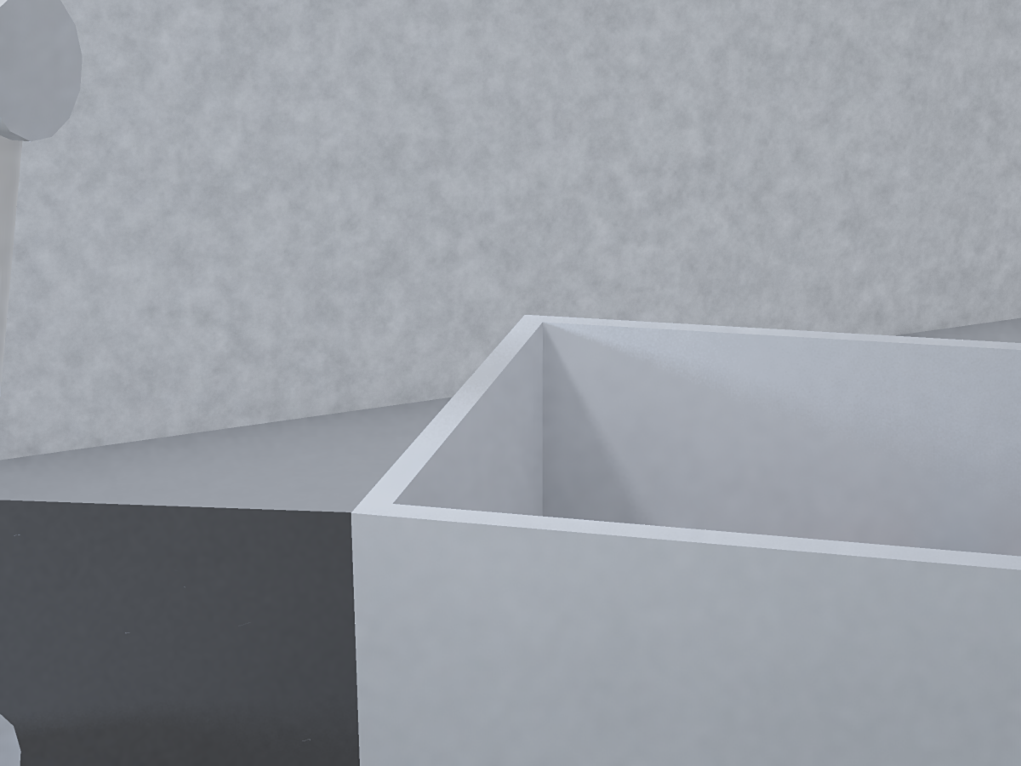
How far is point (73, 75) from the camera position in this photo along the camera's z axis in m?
0.686

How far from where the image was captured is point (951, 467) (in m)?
0.909

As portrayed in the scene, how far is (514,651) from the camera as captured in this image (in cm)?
67.5

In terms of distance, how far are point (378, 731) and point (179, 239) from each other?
3.562 meters

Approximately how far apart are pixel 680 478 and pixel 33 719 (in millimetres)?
384

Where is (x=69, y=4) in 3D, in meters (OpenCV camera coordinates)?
(-0.988, -0.847, 3.902)

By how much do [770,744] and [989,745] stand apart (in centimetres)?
8.0

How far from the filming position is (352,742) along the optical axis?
0.947 metres

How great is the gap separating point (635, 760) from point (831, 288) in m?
4.398

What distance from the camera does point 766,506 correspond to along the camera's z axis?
36.96 inches

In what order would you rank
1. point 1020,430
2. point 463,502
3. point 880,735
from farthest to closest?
1. point 1020,430
2. point 463,502
3. point 880,735

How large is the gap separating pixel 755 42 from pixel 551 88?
1.986 feet

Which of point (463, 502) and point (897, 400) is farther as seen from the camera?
point (897, 400)

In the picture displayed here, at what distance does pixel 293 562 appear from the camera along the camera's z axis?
1.184 meters

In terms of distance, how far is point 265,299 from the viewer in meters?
4.281

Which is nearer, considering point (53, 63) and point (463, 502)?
point (53, 63)

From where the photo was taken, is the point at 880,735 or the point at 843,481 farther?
the point at 843,481

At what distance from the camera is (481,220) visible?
446.2 cm

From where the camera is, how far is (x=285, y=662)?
104.0 cm

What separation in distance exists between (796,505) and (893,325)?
14.034 feet

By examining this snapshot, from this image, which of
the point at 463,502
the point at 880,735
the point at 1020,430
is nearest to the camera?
the point at 880,735

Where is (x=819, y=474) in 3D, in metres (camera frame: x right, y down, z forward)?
(0.164, 0.049, 0.927)

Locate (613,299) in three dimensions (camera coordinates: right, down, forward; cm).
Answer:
(27.5, -22.5, 468.4)
